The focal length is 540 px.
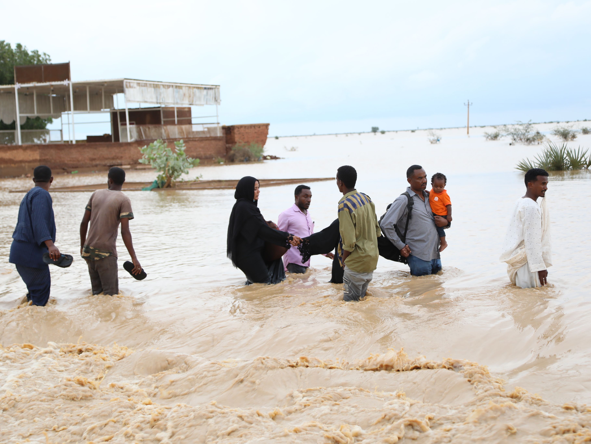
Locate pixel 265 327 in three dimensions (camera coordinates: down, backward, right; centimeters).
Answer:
(99, -510, -28)

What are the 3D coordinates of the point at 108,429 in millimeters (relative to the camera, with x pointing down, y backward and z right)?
(1236, -3202, -1110)

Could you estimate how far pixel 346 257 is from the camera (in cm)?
541

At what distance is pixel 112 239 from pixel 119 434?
10.5 ft

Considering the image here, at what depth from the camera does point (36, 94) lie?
108 ft

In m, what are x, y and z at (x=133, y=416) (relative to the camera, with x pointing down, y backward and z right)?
(1.21, -3.34, -1.01)

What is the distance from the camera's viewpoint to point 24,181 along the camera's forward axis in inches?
1017

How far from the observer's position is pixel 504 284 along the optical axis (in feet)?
19.9

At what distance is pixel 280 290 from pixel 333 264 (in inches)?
29.2

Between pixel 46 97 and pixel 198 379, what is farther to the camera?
pixel 46 97

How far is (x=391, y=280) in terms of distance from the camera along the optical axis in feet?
22.3

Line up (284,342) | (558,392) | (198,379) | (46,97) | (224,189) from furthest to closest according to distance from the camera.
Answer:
(46,97)
(224,189)
(284,342)
(198,379)
(558,392)

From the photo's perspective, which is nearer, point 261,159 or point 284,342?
point 284,342

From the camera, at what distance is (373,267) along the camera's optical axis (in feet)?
17.7

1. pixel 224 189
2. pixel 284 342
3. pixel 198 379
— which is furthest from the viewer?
pixel 224 189

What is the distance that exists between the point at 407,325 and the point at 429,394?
143 centimetres

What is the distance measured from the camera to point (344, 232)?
516 cm

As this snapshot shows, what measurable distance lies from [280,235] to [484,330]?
103 inches

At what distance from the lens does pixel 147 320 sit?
18.3 ft

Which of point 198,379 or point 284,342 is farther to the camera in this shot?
point 284,342

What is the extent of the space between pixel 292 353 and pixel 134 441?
1.65m

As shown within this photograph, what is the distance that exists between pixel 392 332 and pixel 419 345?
353mm

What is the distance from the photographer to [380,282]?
6782 millimetres
